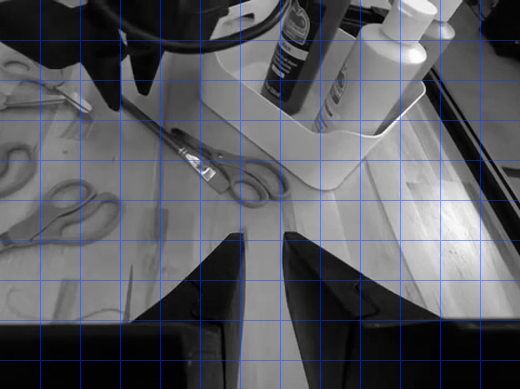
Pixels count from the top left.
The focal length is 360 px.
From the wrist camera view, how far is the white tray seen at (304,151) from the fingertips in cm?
approx. 21.5 cm
